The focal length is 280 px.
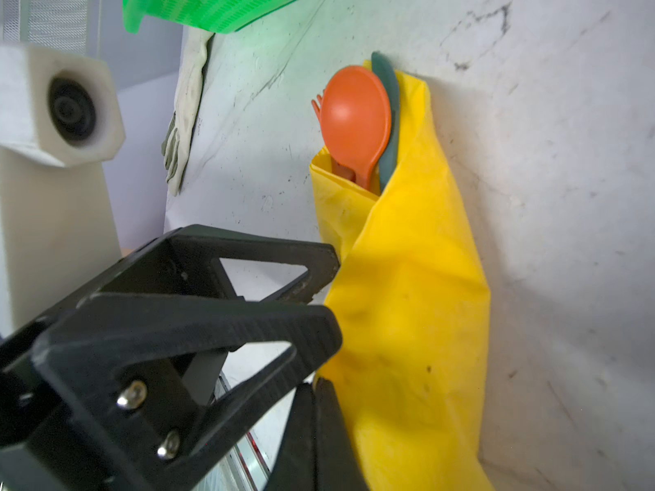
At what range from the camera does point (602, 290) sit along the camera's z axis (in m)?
0.08

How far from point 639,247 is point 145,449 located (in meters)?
0.15

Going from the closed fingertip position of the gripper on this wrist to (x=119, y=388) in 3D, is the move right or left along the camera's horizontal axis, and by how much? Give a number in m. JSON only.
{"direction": "left", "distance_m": 0.051}

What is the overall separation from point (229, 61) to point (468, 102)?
0.952 feet

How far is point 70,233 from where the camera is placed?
9.2cm

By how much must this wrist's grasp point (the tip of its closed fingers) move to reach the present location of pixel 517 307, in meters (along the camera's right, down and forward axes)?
(0.070, -0.029, 0.001)

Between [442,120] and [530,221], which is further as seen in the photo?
[442,120]

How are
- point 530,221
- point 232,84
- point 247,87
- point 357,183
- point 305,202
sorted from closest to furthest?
1. point 530,221
2. point 357,183
3. point 305,202
4. point 247,87
5. point 232,84

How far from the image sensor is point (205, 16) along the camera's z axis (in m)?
0.23

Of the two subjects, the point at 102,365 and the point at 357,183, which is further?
the point at 357,183

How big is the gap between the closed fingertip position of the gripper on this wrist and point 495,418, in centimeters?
6.6

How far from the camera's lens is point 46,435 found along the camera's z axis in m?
0.07

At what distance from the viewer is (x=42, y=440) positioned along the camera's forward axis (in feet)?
0.24

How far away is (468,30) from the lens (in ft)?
0.36

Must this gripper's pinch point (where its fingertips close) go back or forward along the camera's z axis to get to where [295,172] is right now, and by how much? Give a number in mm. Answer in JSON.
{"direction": "forward", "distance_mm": 100}

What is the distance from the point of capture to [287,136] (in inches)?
8.05

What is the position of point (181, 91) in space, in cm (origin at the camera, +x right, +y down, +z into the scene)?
(-22.4, -22.1, 40.5)

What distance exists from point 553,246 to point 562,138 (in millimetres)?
31

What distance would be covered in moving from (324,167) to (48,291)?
0.12 meters

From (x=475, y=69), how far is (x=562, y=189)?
2.05 inches

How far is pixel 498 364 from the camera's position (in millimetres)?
101

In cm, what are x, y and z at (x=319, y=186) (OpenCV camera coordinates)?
(-0.5, -2.9, 14.3)

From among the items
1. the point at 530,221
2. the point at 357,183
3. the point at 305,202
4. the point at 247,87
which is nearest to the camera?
the point at 530,221

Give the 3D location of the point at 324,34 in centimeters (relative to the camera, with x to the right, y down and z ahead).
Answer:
(-0.3, -12.8, 17.5)

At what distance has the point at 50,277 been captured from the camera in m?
0.09

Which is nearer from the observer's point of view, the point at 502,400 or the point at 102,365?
the point at 102,365

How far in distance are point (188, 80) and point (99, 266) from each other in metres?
0.37
